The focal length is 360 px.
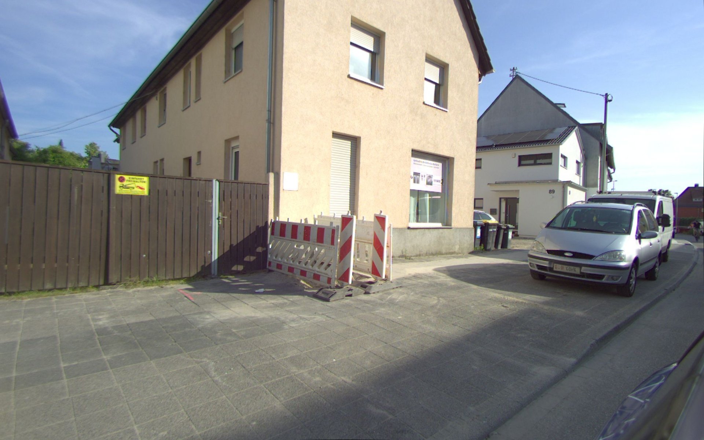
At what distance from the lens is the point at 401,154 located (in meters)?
9.71

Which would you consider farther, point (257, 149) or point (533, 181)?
point (533, 181)

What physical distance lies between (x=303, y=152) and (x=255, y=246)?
2.18 metres

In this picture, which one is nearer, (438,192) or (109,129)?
(438,192)

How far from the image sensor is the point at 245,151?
8.73m

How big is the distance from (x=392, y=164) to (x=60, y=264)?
7116mm

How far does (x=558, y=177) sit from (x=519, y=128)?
35.7 feet

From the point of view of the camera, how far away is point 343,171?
868 cm

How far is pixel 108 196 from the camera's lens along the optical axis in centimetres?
558

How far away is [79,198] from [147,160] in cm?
1269

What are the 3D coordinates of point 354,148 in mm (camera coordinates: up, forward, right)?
(1577, 8842, 164)

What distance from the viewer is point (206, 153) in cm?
1081

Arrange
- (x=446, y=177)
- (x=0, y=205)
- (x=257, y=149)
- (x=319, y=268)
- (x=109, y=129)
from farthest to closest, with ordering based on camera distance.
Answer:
(x=109, y=129)
(x=446, y=177)
(x=257, y=149)
(x=319, y=268)
(x=0, y=205)

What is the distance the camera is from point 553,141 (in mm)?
21208

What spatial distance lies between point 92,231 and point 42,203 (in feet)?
2.28

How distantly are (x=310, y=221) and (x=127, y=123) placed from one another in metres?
18.1

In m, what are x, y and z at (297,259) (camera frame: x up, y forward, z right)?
(-0.83, 7.19, -0.98)

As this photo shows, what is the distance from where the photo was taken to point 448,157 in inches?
449

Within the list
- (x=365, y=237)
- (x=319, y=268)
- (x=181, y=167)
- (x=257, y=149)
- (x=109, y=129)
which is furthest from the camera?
(x=109, y=129)

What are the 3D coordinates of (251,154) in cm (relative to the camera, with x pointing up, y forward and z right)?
(137, 845, -222)

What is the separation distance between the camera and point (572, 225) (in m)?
7.43

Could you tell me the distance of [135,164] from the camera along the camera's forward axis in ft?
61.6

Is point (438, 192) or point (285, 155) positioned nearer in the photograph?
point (285, 155)
